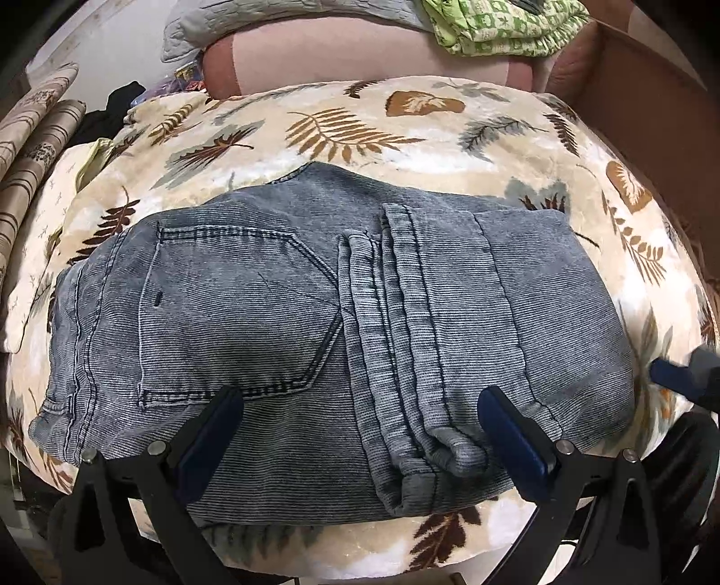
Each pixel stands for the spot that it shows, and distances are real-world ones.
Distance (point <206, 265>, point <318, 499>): 14 cm
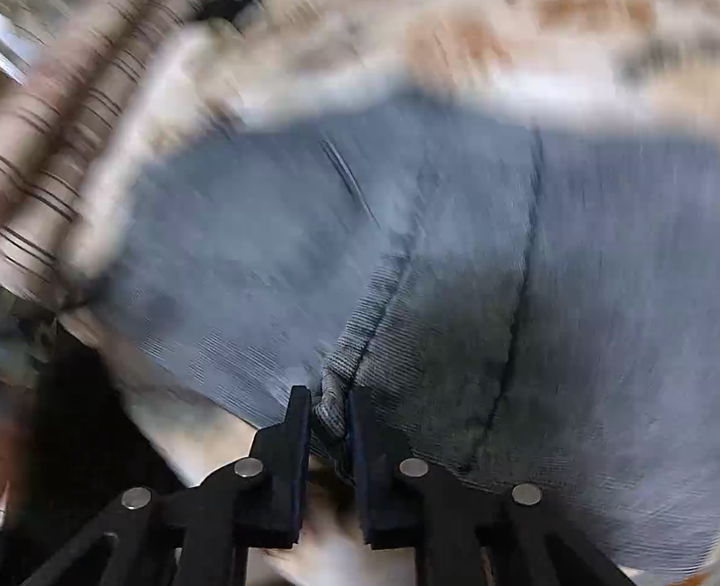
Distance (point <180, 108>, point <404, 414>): 42 cm
